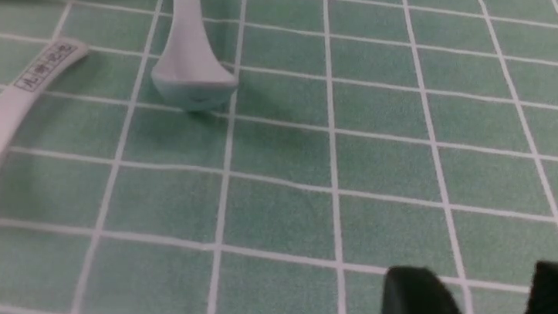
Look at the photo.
point (275, 197) z distance from camera: 30.3 centimetres.
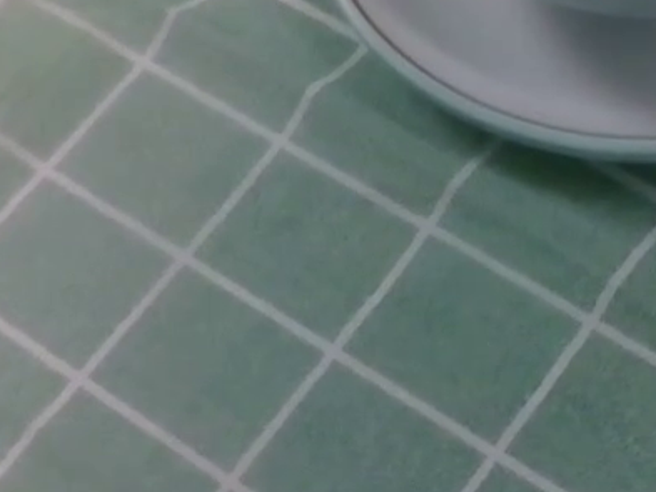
point (74, 441) z distance from camera: 36.8 centimetres.
